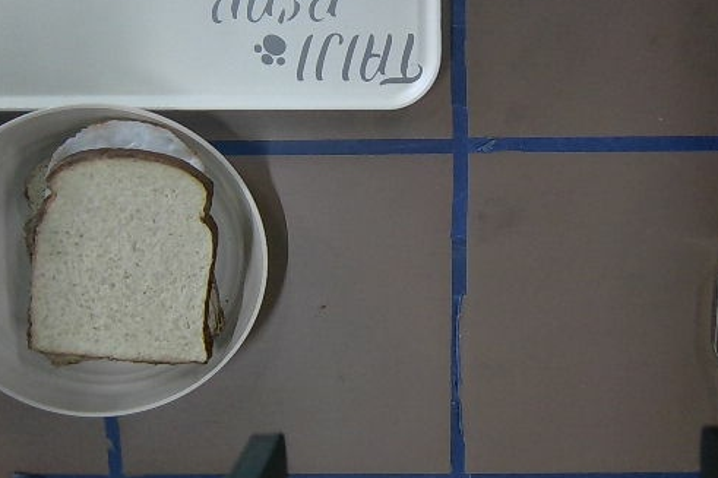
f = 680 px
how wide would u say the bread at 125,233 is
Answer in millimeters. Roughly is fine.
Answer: 109 millimetres
